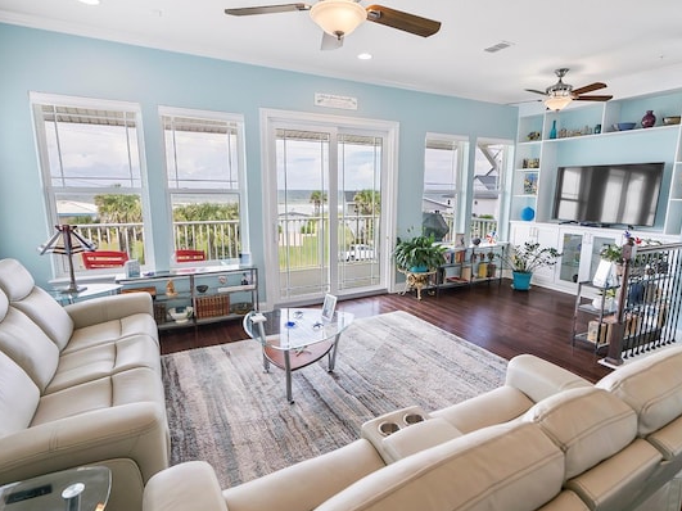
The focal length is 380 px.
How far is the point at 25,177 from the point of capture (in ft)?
11.1

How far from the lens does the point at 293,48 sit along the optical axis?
3.75 meters

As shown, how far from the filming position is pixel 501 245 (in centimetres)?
609

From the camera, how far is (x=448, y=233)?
19.5ft

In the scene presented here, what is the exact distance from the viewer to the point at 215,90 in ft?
13.0

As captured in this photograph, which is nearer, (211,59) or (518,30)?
(518,30)

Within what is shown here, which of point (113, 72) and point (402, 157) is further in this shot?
point (402, 157)

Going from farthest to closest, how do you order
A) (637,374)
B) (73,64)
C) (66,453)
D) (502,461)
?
(73,64), (66,453), (637,374), (502,461)

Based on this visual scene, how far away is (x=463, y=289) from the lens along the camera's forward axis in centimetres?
570

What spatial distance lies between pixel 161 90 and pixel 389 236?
3.16 m

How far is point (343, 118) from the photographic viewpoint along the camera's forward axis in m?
4.66

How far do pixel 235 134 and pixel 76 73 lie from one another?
4.68 feet

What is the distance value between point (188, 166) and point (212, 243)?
85 cm

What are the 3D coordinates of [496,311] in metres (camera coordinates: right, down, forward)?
(1.93, 0.69, 4.61)

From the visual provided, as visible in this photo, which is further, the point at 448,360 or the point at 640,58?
the point at 640,58

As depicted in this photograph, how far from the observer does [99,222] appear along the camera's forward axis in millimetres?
3800

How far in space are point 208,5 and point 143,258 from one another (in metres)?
2.42

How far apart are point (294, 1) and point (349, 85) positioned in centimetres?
182

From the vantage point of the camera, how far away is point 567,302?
16.2ft

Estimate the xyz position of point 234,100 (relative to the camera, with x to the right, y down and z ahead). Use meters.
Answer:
(-1.12, -1.63, 4.06)

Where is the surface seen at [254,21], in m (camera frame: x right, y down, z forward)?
(-0.70, -1.91, 3.14)

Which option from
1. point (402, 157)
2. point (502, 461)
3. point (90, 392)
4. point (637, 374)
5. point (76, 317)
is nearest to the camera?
point (502, 461)

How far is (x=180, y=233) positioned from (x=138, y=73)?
5.08ft
